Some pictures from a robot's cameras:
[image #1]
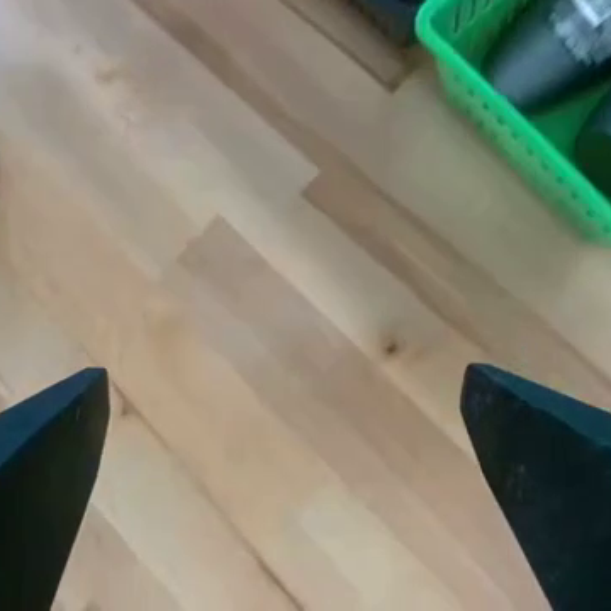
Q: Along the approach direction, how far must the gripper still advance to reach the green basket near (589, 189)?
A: 6.9 centimeters
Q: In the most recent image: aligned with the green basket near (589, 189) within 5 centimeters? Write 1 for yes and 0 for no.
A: 0
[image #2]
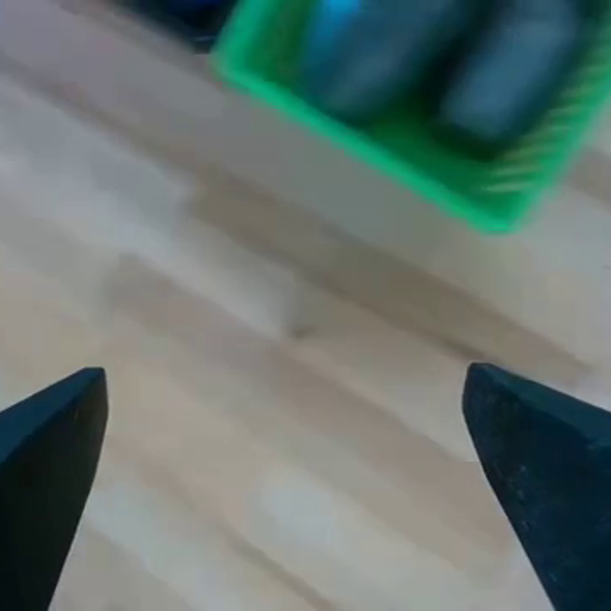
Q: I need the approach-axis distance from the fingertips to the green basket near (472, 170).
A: 11.9 centimeters
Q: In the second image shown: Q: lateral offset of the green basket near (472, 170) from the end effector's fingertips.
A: right: 7.5 centimeters
